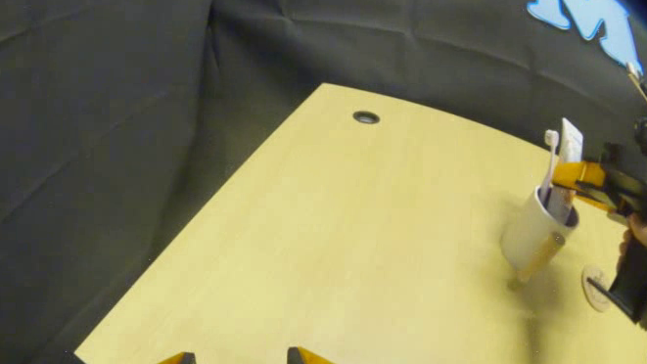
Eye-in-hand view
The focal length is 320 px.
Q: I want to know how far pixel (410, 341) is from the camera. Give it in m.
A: About 0.320 metres from the camera.
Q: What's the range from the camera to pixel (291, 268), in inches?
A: Roughly 15.4 inches.
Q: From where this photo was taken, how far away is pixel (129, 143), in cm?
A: Close to 71.4 centimetres.
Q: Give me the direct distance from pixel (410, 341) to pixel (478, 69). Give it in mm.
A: I get 774 millimetres.
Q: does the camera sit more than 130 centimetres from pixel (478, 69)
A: no
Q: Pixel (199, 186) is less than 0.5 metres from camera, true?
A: no
